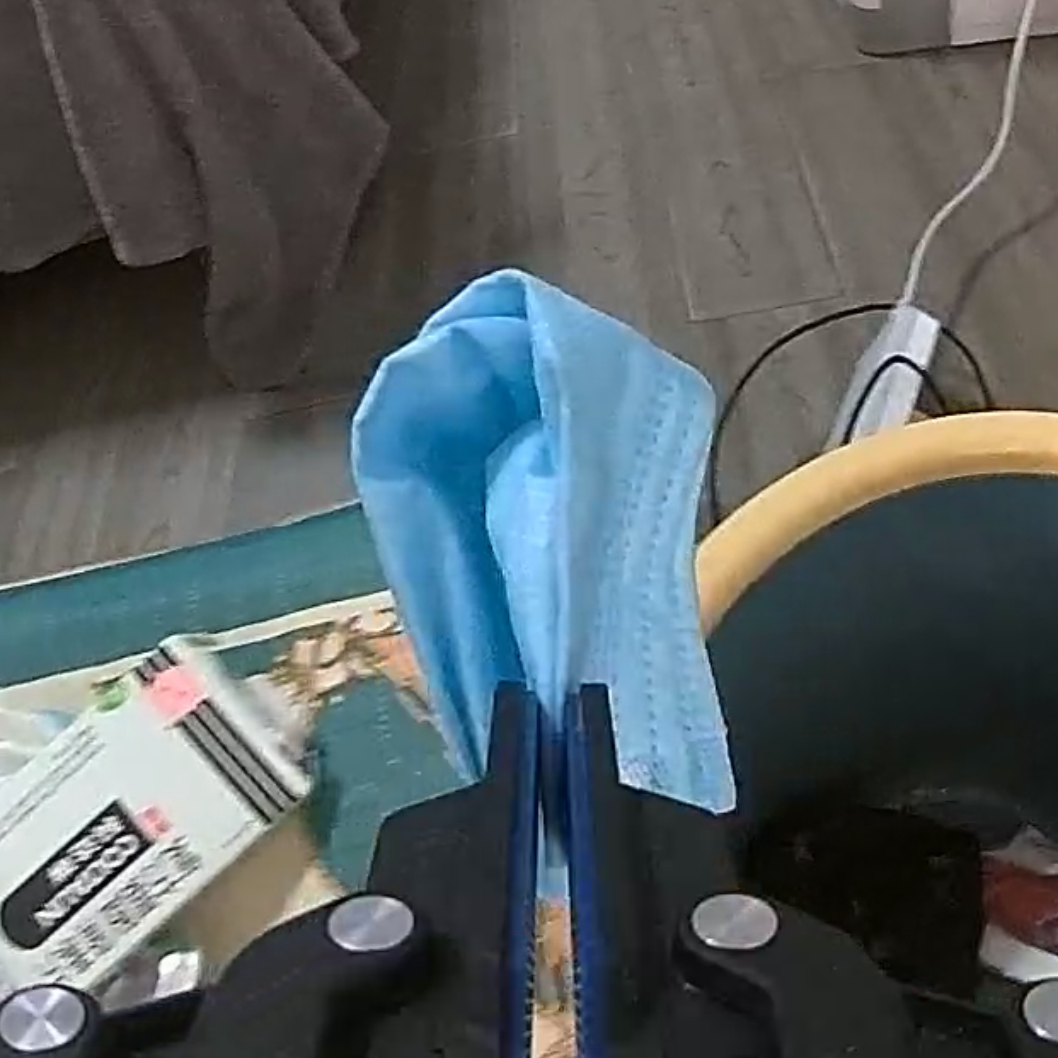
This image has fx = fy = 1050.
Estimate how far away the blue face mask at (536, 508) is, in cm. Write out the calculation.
True span ≈ 5.5 cm
Opposite edges: (526, 274), (546, 714)
Span in the image = √((546 − 526)² + (714 − 274)²) = 440 px
Distance = focal length × true span / span in the image = 1050 × 5.5 / 440 = 13.1 cm
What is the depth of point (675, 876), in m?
0.089
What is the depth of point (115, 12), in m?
0.619
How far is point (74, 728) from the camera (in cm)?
32.1
